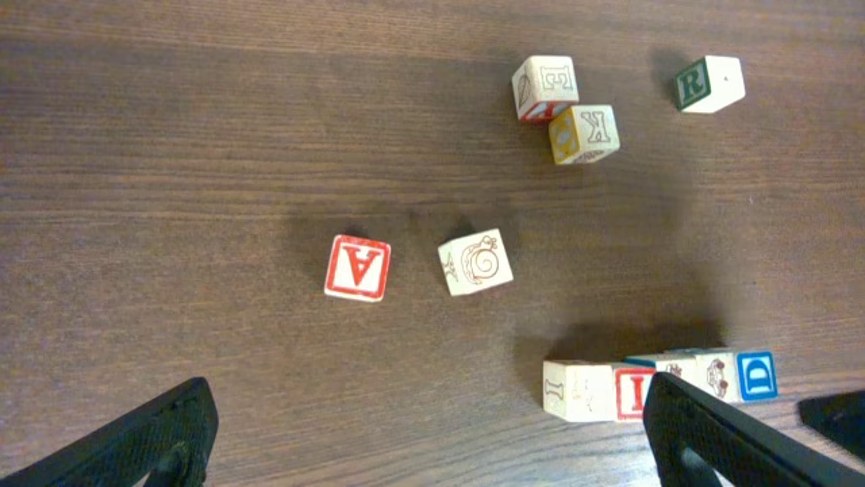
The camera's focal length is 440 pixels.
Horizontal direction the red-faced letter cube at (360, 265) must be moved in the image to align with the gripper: right.
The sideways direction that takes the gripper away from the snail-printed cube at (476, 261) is left.
